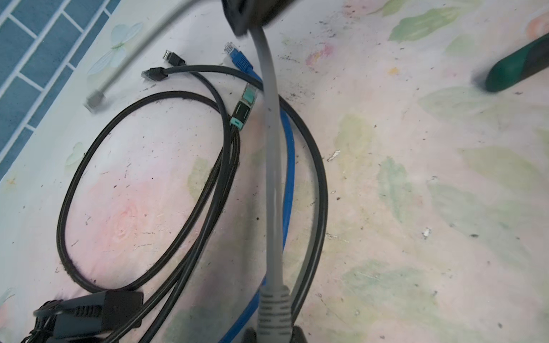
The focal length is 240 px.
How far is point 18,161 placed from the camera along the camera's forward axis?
1.229ft

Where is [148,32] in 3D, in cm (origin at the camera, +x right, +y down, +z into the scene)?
(-19.4, -19.6, 39.0)

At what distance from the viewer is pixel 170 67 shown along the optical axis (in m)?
0.303

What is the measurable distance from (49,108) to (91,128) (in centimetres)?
18.5

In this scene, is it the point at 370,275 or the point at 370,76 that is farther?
the point at 370,76

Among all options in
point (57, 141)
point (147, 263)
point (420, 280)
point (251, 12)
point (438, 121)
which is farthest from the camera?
point (57, 141)

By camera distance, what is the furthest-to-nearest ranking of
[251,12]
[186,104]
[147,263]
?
1. [186,104]
2. [147,263]
3. [251,12]

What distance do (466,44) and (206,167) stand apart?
0.229 meters

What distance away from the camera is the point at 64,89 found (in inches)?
16.49

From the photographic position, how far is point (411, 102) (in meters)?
0.187

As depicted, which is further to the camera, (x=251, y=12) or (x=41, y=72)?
(x=41, y=72)

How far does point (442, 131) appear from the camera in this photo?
0.169 meters

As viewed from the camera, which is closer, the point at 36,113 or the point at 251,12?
the point at 251,12

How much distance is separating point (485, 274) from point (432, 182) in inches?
2.17

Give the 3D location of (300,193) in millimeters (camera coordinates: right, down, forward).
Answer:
(19, 17, 185)

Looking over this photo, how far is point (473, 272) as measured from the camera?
12.9 cm

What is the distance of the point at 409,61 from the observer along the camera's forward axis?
0.667 feet

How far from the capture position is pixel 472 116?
0.549 feet

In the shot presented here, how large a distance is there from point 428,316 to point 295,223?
94 millimetres

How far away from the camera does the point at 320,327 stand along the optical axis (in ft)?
0.462

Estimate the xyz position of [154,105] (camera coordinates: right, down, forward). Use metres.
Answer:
(-0.150, -0.075, 0.305)

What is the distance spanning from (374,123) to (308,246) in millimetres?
101

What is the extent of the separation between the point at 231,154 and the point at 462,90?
18.0cm
